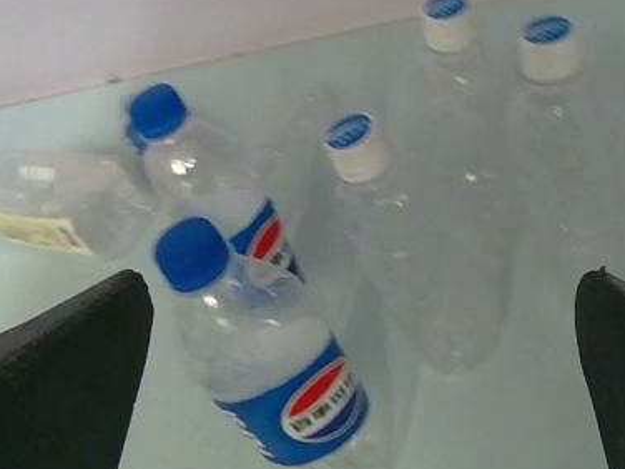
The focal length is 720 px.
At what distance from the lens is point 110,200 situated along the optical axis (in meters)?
0.685

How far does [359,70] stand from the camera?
0.768 meters

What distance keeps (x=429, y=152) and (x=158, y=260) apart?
381 mm

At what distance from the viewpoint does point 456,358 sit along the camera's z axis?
48.4cm

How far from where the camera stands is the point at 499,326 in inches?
19.47

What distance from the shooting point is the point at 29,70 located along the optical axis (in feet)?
3.200

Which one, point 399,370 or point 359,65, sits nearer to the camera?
point 399,370

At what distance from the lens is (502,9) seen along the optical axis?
750mm

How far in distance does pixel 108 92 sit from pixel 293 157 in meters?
0.349

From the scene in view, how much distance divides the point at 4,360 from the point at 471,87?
35.7cm

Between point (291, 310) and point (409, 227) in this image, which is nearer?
point (291, 310)

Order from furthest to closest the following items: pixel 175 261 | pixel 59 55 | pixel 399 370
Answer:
pixel 59 55 > pixel 399 370 > pixel 175 261

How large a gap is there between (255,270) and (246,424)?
9.3cm

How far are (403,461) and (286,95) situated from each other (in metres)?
0.447

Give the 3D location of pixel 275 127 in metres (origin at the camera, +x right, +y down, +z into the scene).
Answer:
(-0.038, -0.113, 0.753)

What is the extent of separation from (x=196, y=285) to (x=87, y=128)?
2.089 ft

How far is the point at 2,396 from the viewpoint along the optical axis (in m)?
0.094

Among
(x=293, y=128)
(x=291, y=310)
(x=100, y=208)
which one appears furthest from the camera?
(x=293, y=128)

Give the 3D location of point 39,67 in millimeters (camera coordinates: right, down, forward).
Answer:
(-362, -223, 969)

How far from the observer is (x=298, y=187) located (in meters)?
0.662

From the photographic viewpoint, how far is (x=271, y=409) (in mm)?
360

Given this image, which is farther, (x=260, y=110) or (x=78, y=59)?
(x=78, y=59)

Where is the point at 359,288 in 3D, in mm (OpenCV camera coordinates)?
(38, 42, 566)
